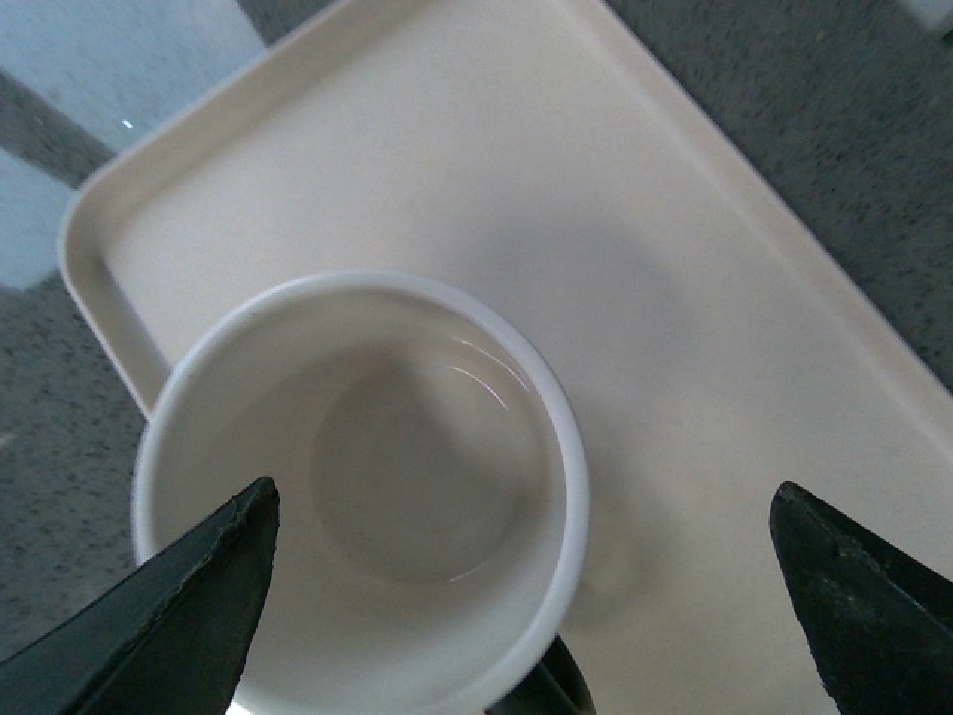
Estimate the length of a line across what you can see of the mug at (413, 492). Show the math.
Actual size: about 9.8 cm
Endpoints: (132, 496), (586, 490)
Size in pixels = sqrt((586 - 132)^2 + (496 - 490)^2) = 454 px
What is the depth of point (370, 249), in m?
0.228
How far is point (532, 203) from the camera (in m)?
0.229
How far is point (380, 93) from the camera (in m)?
0.238
